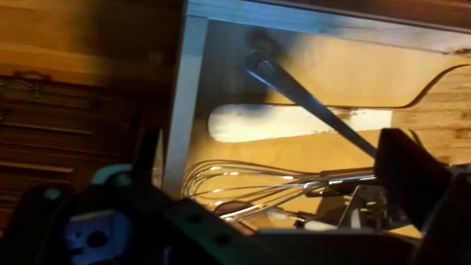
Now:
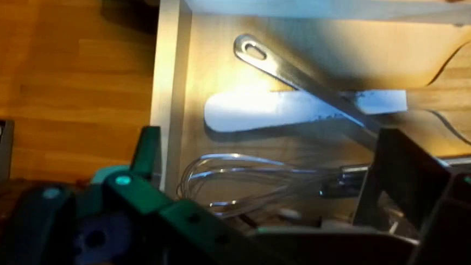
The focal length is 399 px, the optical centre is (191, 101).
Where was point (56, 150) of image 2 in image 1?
out of view
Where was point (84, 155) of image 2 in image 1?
[22, 45]
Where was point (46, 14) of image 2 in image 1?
out of view
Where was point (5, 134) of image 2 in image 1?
out of view
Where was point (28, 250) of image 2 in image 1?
on the gripper
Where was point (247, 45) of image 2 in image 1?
moved
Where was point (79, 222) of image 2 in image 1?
on the gripper
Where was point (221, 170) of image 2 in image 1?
moved
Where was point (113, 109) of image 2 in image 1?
out of view
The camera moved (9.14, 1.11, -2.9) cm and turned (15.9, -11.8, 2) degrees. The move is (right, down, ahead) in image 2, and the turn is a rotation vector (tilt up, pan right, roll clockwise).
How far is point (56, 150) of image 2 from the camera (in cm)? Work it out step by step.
In image 1: out of view, so can't triangulate
Depth ≈ 121.3 cm
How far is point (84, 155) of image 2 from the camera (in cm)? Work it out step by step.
In image 1: (22, 45)
Lens distortion: small
Without the rotation = (22, 45) rotated by (-15.9, 11.8, -2) degrees = (113, 161)
Parallax in x = 113 - 84 = 29 px
Pixels from centre = 113 - 191 = -78 px
Depth = (focal length × move right - pixels from centre × move ahead) / parallax = (399 × 9.14 - (-78) × (-2.9)) / 29 = (3646.86 - 226.2) / 29 = 3420.66 / 29 = 118.0 cm
